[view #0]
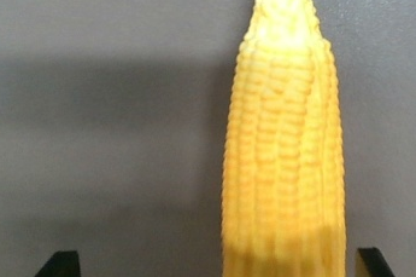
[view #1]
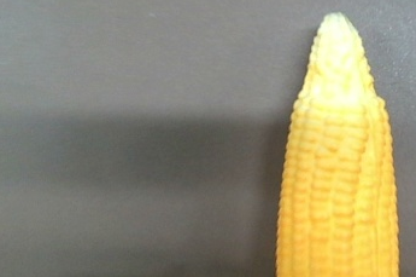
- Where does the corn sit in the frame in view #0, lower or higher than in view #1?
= higher
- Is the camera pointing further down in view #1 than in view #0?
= no
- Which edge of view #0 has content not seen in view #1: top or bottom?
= bottom
